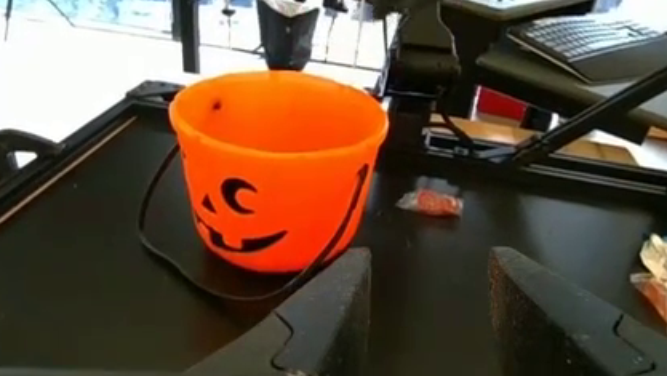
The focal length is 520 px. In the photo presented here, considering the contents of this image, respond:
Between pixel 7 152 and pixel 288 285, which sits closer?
pixel 288 285

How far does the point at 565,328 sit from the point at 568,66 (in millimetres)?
863

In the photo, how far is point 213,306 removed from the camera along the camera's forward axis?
0.423m

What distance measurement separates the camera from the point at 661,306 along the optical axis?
1.483 feet

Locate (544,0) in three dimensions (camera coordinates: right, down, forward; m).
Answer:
(0.406, -0.360, 0.964)

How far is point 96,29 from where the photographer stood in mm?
3605

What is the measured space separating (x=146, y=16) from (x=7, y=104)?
4.134 ft

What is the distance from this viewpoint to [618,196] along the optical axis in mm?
630

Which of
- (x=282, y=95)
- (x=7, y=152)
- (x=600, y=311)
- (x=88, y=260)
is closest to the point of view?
(x=600, y=311)

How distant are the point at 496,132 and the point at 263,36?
2703 millimetres

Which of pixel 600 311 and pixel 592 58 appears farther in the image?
pixel 592 58

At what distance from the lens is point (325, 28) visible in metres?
3.262

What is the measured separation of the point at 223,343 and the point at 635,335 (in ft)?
1.189

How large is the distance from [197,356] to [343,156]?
0.179 metres

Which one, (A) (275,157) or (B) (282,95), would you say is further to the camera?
(B) (282,95)

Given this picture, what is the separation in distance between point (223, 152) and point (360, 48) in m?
3.109

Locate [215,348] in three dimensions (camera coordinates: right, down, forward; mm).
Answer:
(-86, 118, 387)

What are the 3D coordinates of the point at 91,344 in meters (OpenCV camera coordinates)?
(-0.173, 0.113, 0.382)

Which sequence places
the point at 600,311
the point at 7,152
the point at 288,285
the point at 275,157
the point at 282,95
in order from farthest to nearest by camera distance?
the point at 7,152
the point at 282,95
the point at 288,285
the point at 275,157
the point at 600,311

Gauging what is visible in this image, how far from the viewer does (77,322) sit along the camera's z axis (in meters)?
0.398

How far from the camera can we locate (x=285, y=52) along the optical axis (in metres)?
3.164

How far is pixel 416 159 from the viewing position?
2.156ft

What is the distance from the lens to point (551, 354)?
70 millimetres
